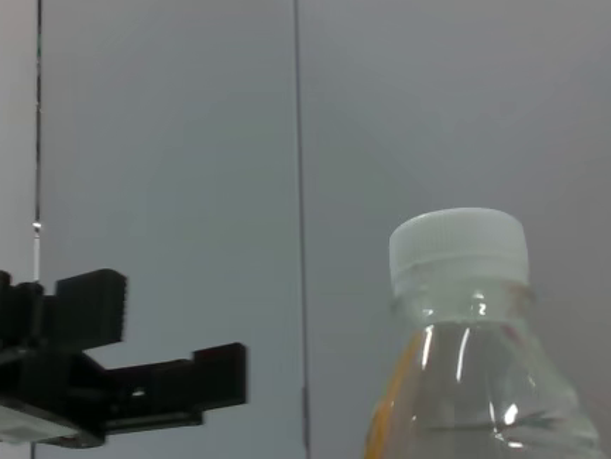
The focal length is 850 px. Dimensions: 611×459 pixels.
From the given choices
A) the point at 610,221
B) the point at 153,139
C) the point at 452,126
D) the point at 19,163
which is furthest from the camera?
the point at 19,163

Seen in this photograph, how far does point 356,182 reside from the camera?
658mm

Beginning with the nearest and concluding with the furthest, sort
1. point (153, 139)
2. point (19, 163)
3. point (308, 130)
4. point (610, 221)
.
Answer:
1. point (610, 221)
2. point (308, 130)
3. point (153, 139)
4. point (19, 163)

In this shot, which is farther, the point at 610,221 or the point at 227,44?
the point at 227,44

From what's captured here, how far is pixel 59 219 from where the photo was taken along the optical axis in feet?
3.046

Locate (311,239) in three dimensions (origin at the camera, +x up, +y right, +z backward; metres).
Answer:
(-0.008, 0.005, -0.683)

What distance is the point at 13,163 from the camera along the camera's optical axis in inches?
37.38

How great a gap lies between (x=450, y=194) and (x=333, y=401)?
0.183 meters

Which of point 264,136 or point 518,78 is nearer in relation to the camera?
point 518,78

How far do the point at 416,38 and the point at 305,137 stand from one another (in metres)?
0.122

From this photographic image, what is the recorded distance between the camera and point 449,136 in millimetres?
606

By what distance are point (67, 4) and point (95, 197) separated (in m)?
0.231

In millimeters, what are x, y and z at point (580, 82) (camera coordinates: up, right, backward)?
(92, 172, -548)

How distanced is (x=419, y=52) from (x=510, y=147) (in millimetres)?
107

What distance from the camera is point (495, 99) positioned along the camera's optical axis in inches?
23.01

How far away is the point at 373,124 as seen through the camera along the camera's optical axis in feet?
2.139

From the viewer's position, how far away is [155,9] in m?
0.852

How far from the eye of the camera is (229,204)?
29.65 inches

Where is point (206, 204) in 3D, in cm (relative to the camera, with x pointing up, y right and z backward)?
(2.3, -9.0, -77.4)

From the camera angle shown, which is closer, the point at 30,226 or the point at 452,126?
the point at 452,126

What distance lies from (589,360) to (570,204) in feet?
0.320

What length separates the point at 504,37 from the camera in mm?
586

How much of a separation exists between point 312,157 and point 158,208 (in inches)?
7.83
